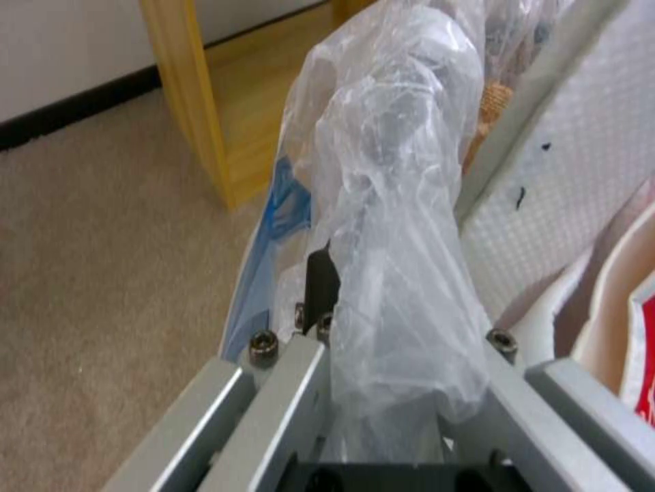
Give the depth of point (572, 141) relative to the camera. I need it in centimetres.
about 10.3 centimetres
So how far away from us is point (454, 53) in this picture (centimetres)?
about 9.6 centimetres
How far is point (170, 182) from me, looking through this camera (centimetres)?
about 71.2 centimetres
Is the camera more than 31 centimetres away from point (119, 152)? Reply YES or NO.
YES
